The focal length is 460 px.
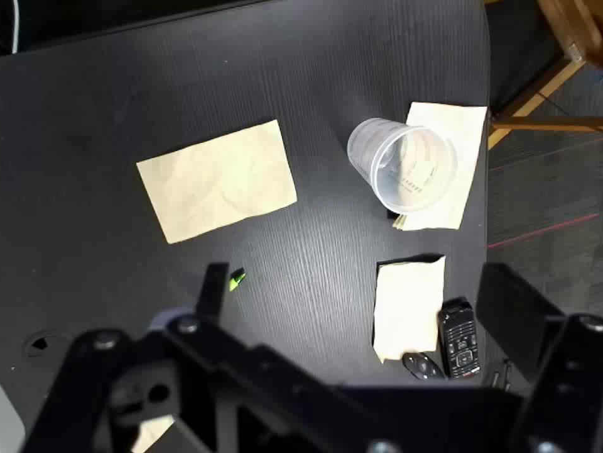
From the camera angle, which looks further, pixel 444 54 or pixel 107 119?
pixel 444 54

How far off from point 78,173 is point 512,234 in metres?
1.881

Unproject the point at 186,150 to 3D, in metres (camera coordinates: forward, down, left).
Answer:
(0.512, -0.085, 0.130)

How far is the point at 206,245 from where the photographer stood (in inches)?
22.26

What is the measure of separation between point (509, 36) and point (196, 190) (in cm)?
146.6

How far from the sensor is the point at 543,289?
2187mm

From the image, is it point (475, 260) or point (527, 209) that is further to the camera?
point (527, 209)

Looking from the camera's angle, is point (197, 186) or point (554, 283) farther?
point (554, 283)

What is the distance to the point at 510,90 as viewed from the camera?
5.521 ft

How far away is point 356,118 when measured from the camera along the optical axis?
1.815 feet

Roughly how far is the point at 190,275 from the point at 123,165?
16.1 cm

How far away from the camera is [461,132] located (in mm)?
597

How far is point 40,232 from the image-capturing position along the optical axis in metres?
0.504

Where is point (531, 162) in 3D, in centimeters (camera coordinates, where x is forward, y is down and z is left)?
(187.0, -25.0, -88.9)

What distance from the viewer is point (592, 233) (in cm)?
211.3

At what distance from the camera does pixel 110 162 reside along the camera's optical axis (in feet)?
1.622
